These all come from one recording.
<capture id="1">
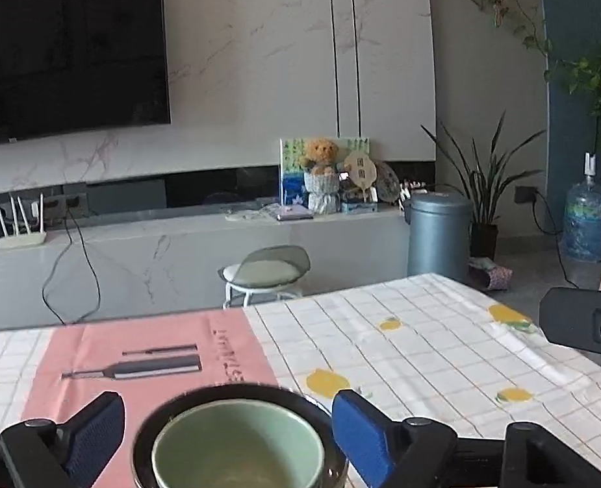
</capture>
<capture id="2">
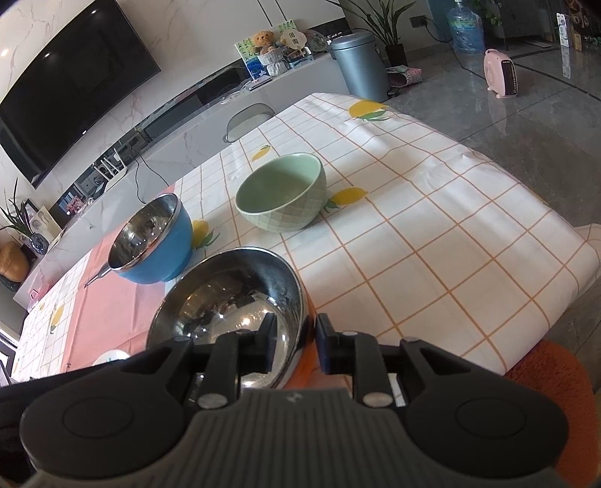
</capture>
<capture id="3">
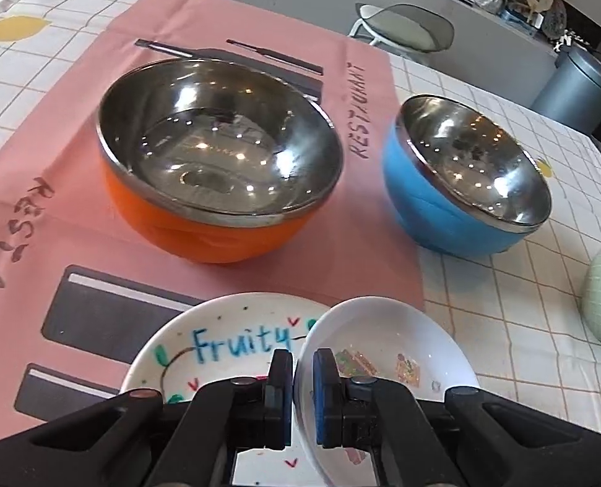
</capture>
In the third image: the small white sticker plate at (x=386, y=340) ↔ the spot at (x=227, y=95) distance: 0.16 metres
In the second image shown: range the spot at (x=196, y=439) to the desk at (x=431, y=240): 0.22 metres
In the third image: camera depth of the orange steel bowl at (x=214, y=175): 0.23 metres
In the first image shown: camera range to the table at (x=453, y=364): 0.55 metres
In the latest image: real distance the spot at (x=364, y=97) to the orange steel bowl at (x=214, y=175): 0.23 metres
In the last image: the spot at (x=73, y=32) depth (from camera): 0.34 metres
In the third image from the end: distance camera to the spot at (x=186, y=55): 1.71 metres
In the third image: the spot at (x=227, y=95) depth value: 0.25 metres
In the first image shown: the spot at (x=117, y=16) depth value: 1.52 metres
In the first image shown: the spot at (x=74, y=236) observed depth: 1.58 metres
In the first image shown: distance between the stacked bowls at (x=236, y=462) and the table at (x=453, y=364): 0.36 metres
